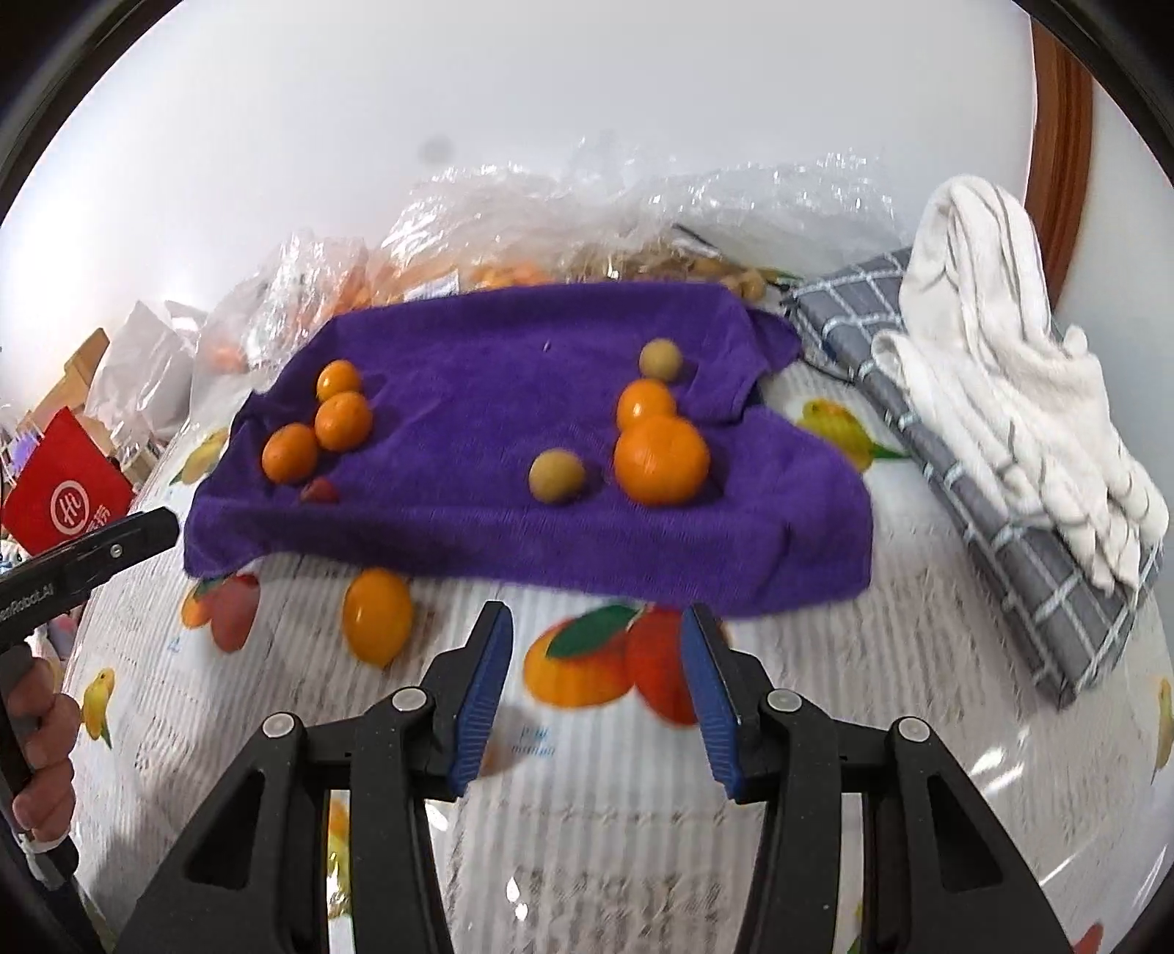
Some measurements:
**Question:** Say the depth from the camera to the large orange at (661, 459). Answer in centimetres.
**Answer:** Its depth is about 18.8 centimetres.

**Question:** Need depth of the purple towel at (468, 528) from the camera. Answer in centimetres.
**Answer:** Close to 17.6 centimetres.

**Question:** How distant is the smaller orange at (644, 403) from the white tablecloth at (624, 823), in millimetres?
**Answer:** 184 millimetres or so.

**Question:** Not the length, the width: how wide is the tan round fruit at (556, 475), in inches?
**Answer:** Something like 1.1 inches.

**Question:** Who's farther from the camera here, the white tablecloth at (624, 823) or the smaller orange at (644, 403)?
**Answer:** The smaller orange is the more distant one.

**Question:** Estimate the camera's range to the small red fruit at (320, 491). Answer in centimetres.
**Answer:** I'd estimate 21.3 centimetres.

